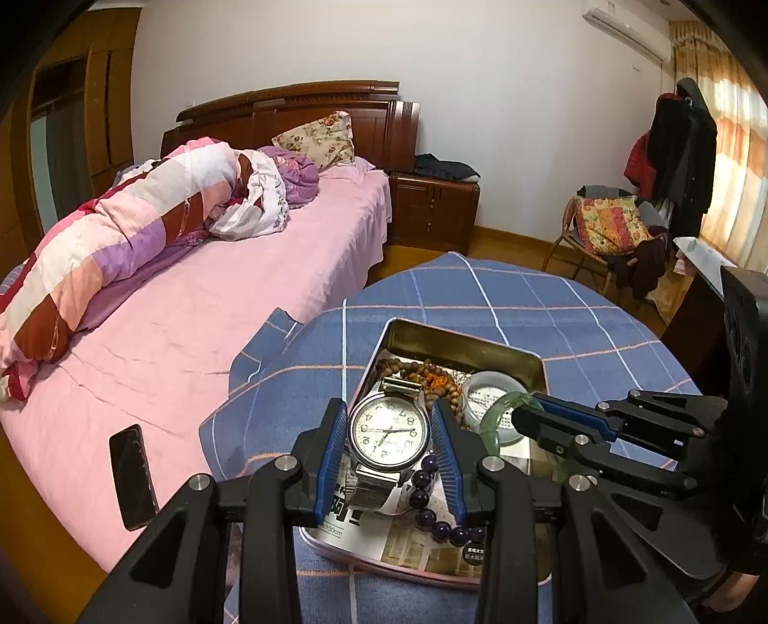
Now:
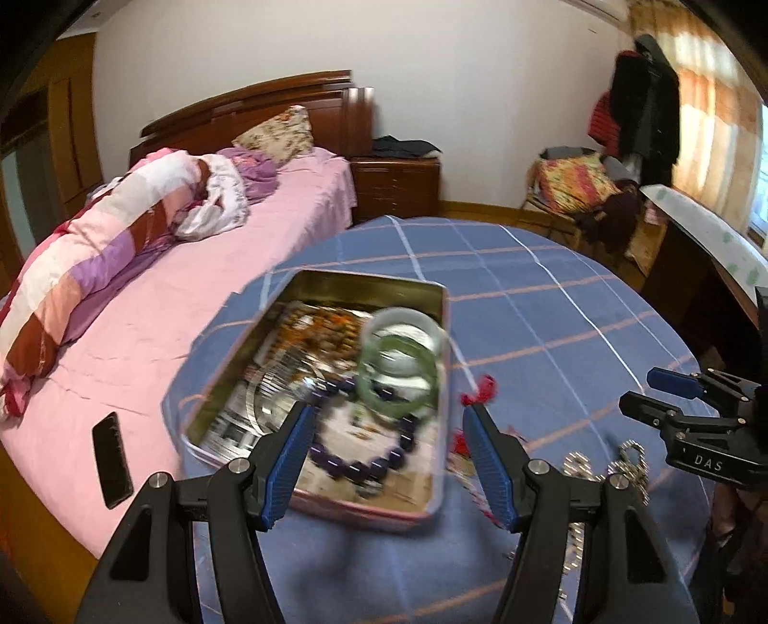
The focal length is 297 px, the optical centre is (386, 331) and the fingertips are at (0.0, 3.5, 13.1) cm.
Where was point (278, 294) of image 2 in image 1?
[377, 346]
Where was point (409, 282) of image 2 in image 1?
[506, 348]
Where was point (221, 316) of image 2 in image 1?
[282, 346]
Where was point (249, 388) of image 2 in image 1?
[348, 453]
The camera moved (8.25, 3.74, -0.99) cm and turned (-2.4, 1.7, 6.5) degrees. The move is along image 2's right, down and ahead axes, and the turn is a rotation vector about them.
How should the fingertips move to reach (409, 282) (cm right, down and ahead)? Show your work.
Same point in image 1: (506, 348)
Lens distortion: too large to triangulate
Depth by eye: about 26.5 cm
Right of the camera = (x - centre x) * depth / focal length = (409 - 386) * 26.5 / 297 = 2.1 cm
Down from the camera = (y - centre y) * depth / focal length = (282 - 331) * 26.5 / 297 = -4.4 cm
From the fingertips = (right, down, depth) - fingertips = (2.1, -4.4, 26.5) - (0.0, 3.5, 13.1) = (2.1, -7.9, 13.4) cm
Is that point where the fingertips would close? no
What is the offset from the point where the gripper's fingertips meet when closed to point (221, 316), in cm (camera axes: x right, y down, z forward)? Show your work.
Same point in image 1: (282, 346)
Lens distortion: too large to triangulate
Depth by eye: about 29.2 cm
Right of the camera: about -18.4 cm
Down from the camera: about -1.7 cm
From the fingertips = (right, down, depth) - fingertips = (-18.4, -1.7, 29.2) - (0.0, 3.5, 13.1) = (-18.4, -5.2, 16.1) cm
Is that point where the fingertips would close? no
